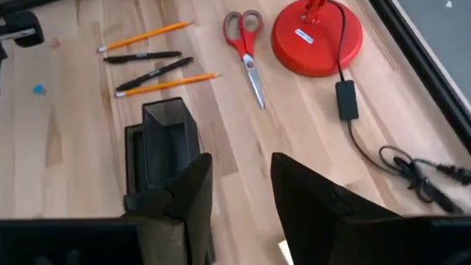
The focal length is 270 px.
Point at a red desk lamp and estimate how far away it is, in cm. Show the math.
Pixel: (308, 24)
Opposite edges: (294, 2), (355, 55)
Size in pixels = √((355 − 294)² + (55 − 2)²) = 81 px
Physical size ≈ 13.9 cm
Distance = focal length × physical size ÷ size in pixels = 270 × 13.9 ÷ 81 = 46.3 cm
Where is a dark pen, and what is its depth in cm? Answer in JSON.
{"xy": [134, 83], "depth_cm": 46.3}
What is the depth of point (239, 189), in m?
0.39
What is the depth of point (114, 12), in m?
0.53
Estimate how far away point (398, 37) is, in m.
0.44
